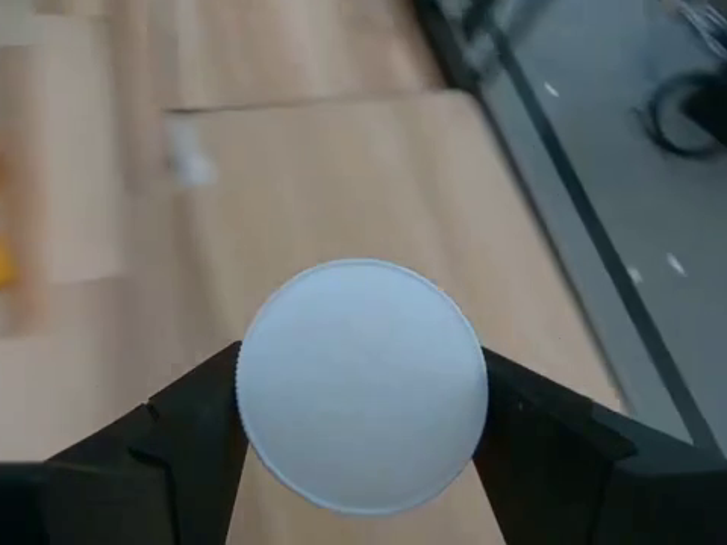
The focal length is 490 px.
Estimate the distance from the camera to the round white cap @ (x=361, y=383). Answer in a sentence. The distance from the camera to the round white cap @ (x=361, y=383) comes out to 9 cm.
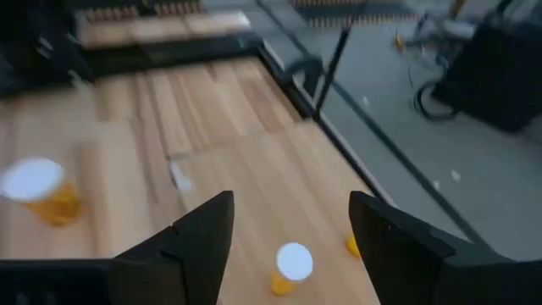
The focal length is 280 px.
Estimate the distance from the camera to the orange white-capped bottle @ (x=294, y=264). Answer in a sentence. The distance from the camera to the orange white-capped bottle @ (x=294, y=264) comes out to 20 cm.
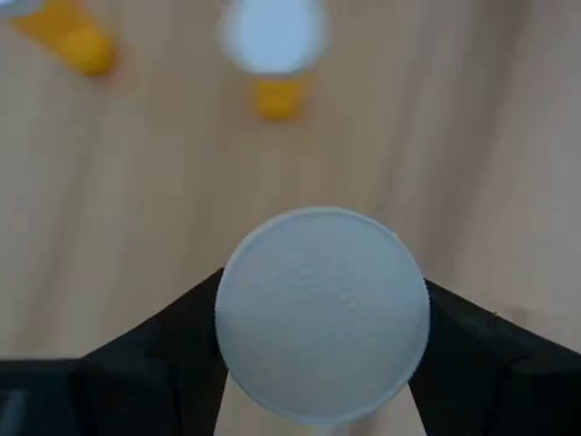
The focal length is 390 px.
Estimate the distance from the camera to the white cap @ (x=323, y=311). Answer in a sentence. The distance from the camera to the white cap @ (x=323, y=311) comes out to 7 cm.
